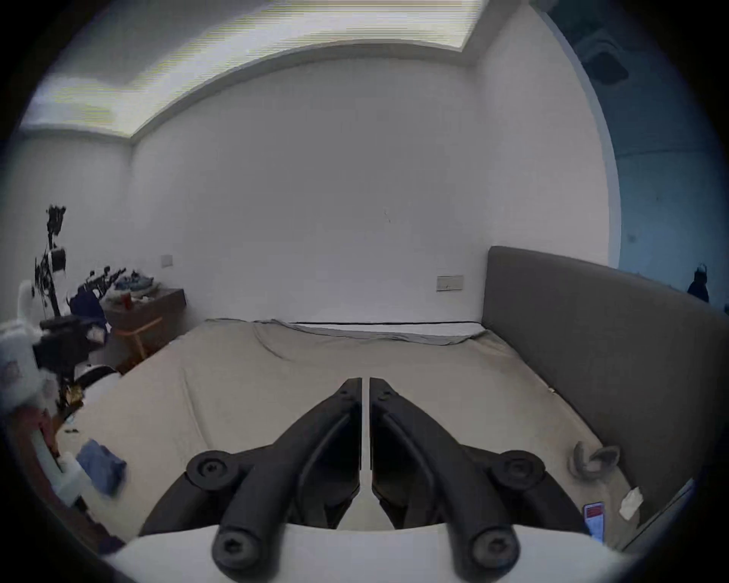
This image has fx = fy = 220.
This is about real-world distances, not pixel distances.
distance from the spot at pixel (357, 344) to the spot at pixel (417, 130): 127.0 centimeters
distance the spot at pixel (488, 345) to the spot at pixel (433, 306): 43.1 centimeters
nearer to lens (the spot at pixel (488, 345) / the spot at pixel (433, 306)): the spot at pixel (488, 345)
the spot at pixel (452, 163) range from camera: 106.0 centimeters
